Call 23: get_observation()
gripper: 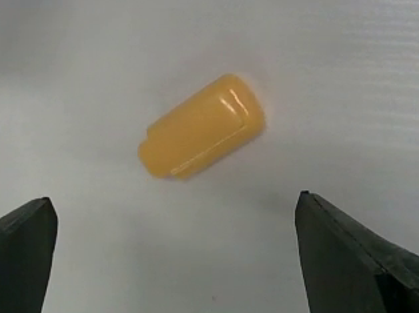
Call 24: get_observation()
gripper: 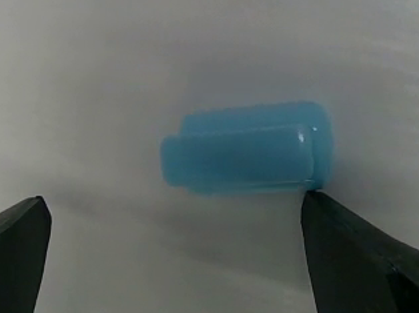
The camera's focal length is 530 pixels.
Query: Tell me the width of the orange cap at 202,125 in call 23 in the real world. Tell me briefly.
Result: The orange cap at 202,125 in call 23 measures 1.0 in across.
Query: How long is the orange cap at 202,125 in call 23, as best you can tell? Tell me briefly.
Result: Tip to tip, the orange cap at 202,125 in call 23 measures about 1.9 in.
